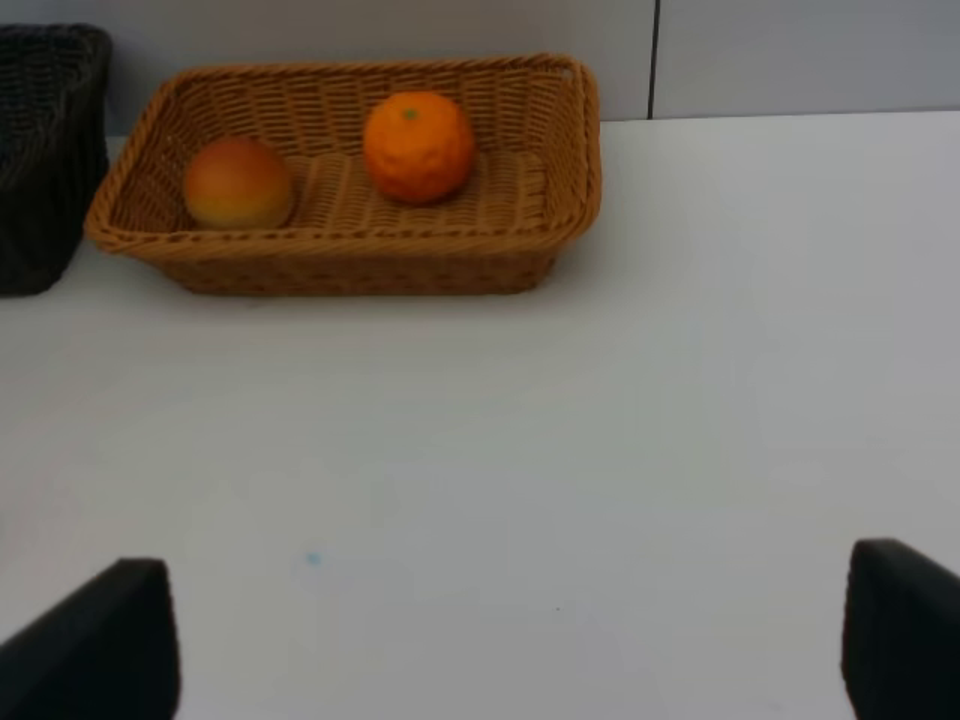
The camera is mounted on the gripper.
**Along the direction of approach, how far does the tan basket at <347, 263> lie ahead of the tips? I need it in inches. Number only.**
15.8

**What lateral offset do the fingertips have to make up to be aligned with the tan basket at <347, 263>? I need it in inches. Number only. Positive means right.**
-2.6

